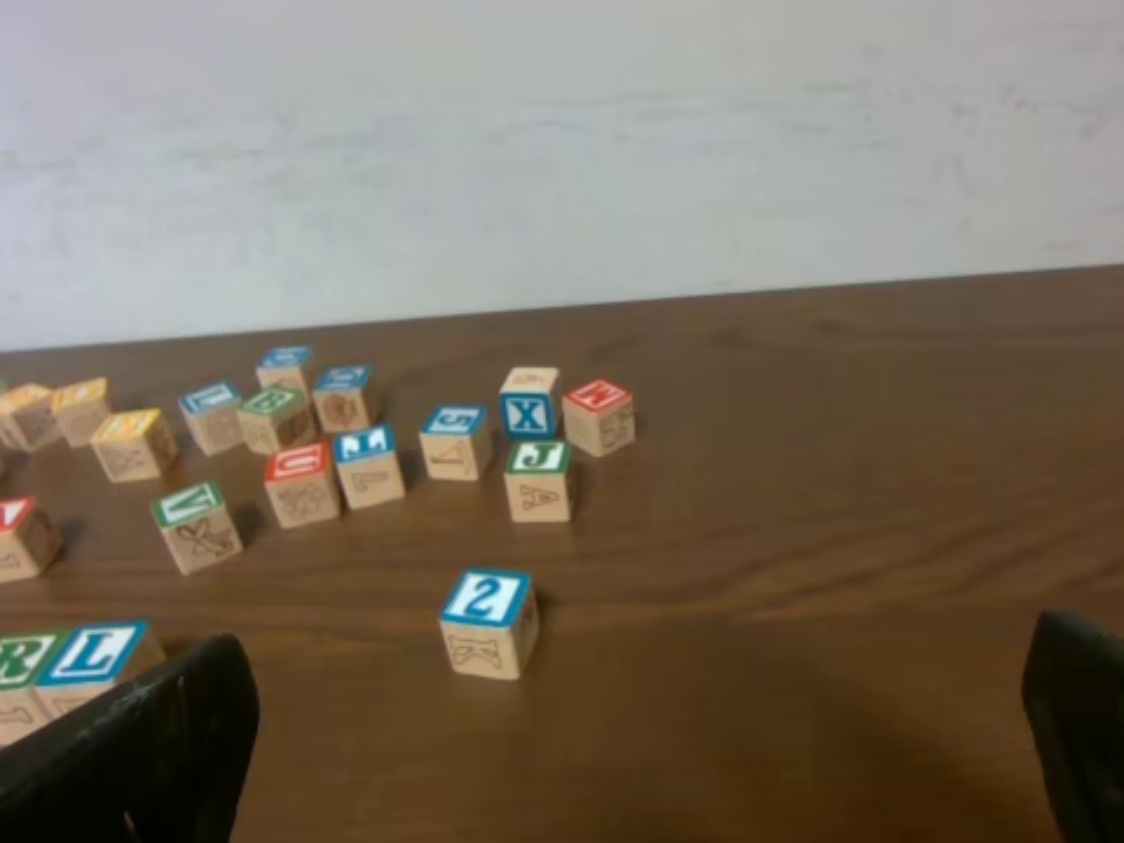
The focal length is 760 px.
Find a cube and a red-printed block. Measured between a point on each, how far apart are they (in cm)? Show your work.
Cube: pixel (195, 523), depth: about 36.0 cm
Red-printed block: pixel (305, 460), depth: about 39.3 cm
Difference in the image plane: about 4.8 cm
Depth difference = 39.3 - 36.0 = 3.3 cm
Total distance = sqrt(difference in the image plane^2 + depth difference^2) = sqrt(4.8^2 + 3.3^2) = 5.8 cm
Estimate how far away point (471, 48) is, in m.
0.53
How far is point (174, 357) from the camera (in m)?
0.59
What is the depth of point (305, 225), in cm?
58.2
